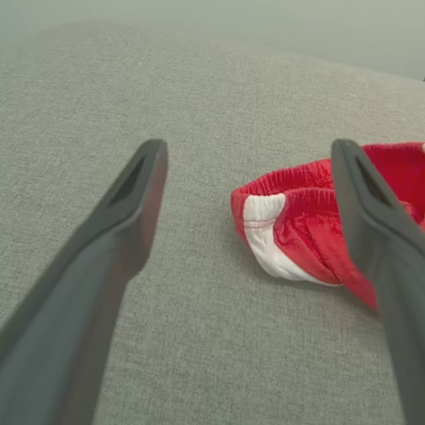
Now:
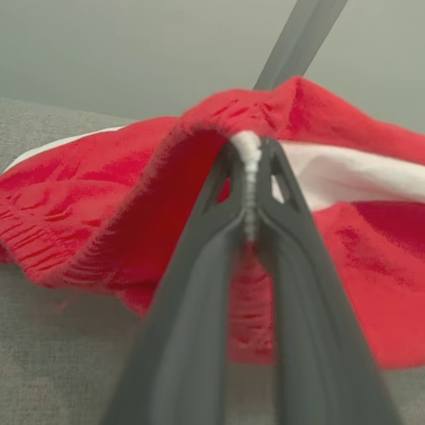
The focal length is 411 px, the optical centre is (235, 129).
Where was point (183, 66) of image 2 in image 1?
[368, 57]
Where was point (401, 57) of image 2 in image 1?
out of view
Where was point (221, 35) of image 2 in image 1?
[398, 31]
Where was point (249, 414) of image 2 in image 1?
hidden
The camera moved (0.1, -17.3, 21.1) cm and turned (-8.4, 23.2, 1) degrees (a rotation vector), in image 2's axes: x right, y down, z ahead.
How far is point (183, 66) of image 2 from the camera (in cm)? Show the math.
In image 1: (368, 57)
Lens distortion: small
With the camera's turn undone = (368, 57) rotated by (8.4, -23.2, -1) degrees = (197, -4)
Parallax in y = -4 − 66 = -70 px
Pixels from centre = -4 − 129 = -133 px
Depth = (focal length × move down − pixels from centre × move ahead) ÷ parallax = (411 × (-17.3) − (-133) × 21.1) ÷ (-70) = (-7110.3 − (-2806.3)) ÷ (-70) = -4304 ÷ (-70) = 61.5 cm
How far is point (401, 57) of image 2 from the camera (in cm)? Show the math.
In image 1: out of view, so can't triangulate
Depth by eye ≈ 68.9 cm
